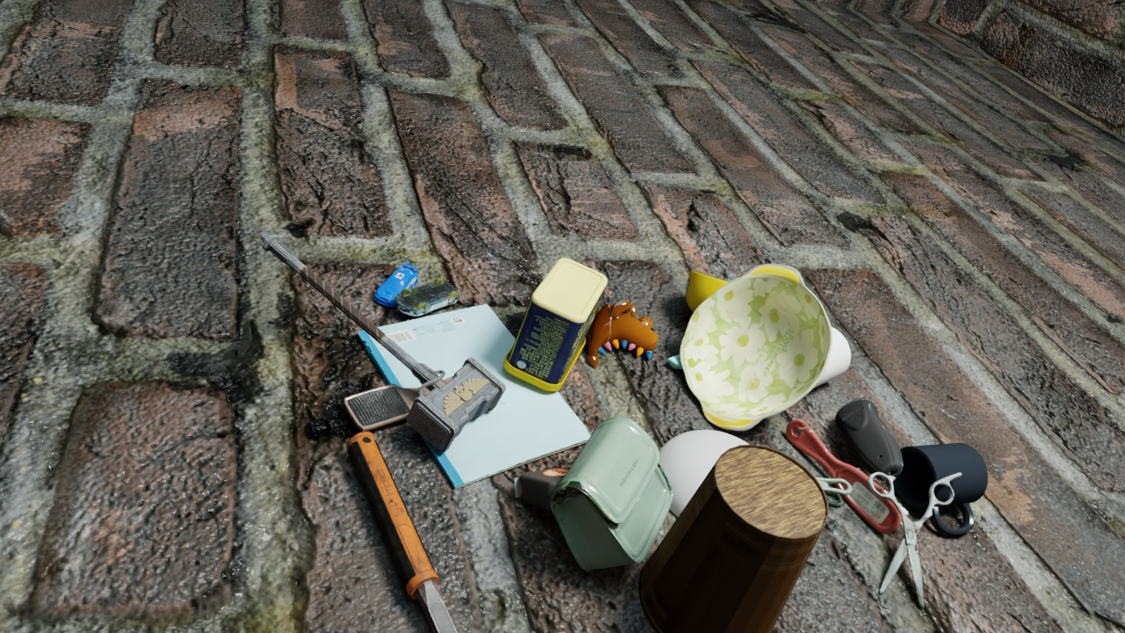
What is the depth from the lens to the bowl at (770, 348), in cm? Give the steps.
Edges: (692, 272), (782, 411)
Real size across the view: about 20.8 cm
Apparent size = sqrt((782 - 692)^2 + (411 - 272)^2) = 166 px
Focal length: about 810 px
Depth = focal length * real size / apparent size = 810 * 20.8 / 166 = 101.5 cm
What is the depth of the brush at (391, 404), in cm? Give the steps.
Edges: (349, 415), (428, 391)
Real size across the view: about 9.0 cm
Apparent size = sqrt((428 - 349)^2 + (415 - 391)^2) = 83 px
Depth = focal length * real size / apparent size = 810 * 9.0 / 83 = 87.8 cm
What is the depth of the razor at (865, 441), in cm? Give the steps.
Edges: (848, 403), (896, 475)
Real size across the view: about 10.4 cm
Apparent size = sqrt((896 - 848)^2 + (475 - 403)^2) = 87 px
Depth = focal length * real size / apparent size = 810 * 10.4 / 87 = 96.8 cm
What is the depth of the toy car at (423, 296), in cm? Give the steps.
Edges: (397, 308), (456, 289)
Real size across the view: about 7.9 cm
Apparent size = sqrt((456 - 397)^2 + (308 - 289)^2) = 62 px
Depth = focal length * real size / apparent size = 810 * 7.9 / 62 = 103.2 cm
